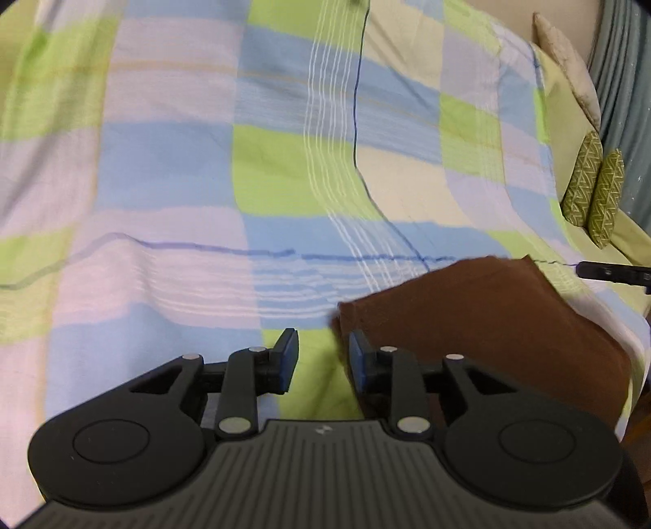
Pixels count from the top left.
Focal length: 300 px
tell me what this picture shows a black robot gripper is in front of a brown cloth lying on a pastel checkered sheet, with some cushions and a curtain off to the right.
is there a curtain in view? yes, part of a grayish-blue curtain shows in the top right corner.
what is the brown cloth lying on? it's lying on the checkered sheet.
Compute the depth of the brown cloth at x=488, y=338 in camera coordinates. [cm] around 21 centimetres
